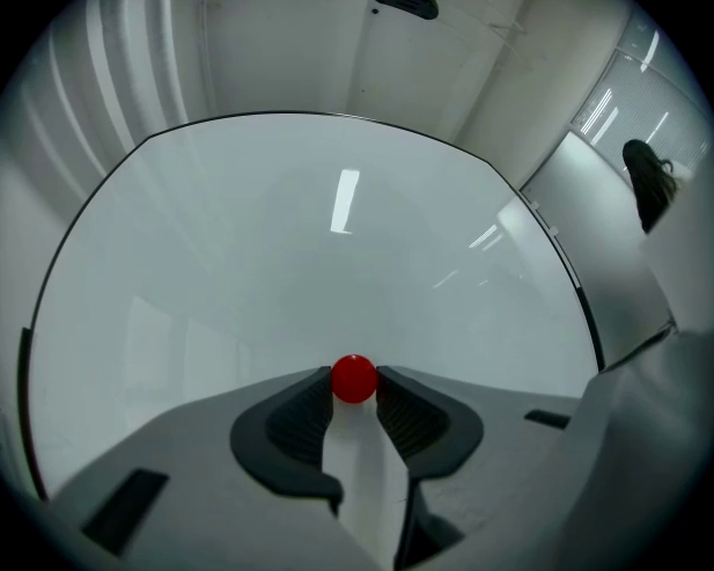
Of point (348, 307) and the red magnet at (355, 375), which lies nearer to the camera? Tell me briefly.
Should be the red magnet at (355, 375).
From where this photo was taken, how far away is point (381, 171)? Answer in mm. Tell me briefly.
Depth: 241 mm.
quick check: point (508, 229) or point (420, 414) closer to cam? Tell me briefly.
Looks like point (420, 414).
How far off is point (493, 195) from whoever took this picture? Answer in mm. Tell me briefly.
331 mm from the camera.
For this image, determine the depth of point (250, 225). Answer in mm. Tell me briefly.
The camera is 151 mm from point (250, 225).
If I'm looking through this camera, how far away is point (250, 376)? Answer in mm. Tell me briefly.
That's 99 mm.
Based on this photo, what's the distance between the red magnet at (355, 375) and point (493, 195)? Answer in mm. Tell me briefly.
roughly 487 mm
